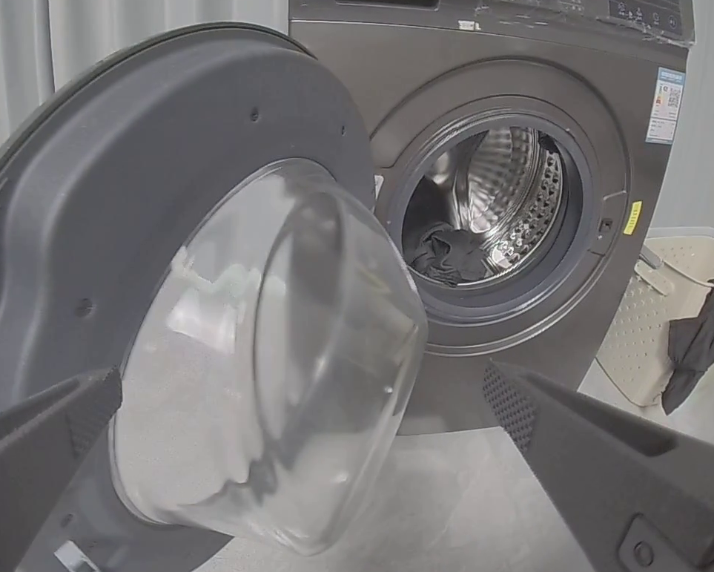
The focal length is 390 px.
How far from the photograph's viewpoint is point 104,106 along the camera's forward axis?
0.12 meters

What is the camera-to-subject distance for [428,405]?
72.7cm

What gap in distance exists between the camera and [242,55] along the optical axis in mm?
163

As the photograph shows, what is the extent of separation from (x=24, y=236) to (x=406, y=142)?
425 mm

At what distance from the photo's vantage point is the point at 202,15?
0.71 m

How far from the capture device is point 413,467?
2.414 feet

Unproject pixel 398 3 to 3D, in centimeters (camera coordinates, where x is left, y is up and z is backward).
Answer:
(-5.7, 30.4, -35.0)

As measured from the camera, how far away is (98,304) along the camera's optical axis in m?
0.14

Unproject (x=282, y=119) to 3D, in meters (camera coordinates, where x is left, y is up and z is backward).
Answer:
(0.044, 0.099, -0.212)

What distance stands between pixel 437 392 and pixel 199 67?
2.201 ft

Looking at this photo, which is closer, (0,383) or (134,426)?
(0,383)

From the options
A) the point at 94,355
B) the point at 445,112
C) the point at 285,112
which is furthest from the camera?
the point at 445,112

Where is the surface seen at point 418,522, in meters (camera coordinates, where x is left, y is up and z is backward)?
(-0.113, -0.410, -0.645)

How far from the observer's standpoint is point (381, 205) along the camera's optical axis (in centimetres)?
49.6

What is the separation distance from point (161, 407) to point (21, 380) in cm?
7.5

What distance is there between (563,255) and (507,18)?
371 mm

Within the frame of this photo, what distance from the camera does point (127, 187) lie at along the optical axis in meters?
0.13

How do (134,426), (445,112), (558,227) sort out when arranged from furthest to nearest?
(558,227), (445,112), (134,426)

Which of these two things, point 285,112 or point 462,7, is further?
point 462,7

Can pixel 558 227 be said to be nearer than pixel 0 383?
No

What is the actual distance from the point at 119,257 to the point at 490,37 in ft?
1.46

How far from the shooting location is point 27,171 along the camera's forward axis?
10.4 cm

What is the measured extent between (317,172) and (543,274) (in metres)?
0.48
